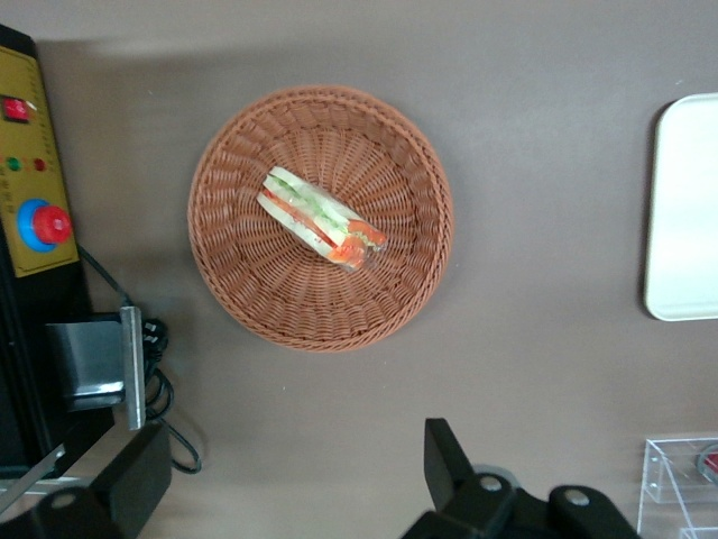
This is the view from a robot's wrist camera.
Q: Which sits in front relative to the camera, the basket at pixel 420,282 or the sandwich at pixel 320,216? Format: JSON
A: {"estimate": "sandwich"}
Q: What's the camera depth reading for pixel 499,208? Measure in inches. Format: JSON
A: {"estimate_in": 20.7}
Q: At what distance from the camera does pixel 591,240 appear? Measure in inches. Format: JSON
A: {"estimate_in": 20.9}
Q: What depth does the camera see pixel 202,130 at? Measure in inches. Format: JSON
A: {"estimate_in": 20.2}
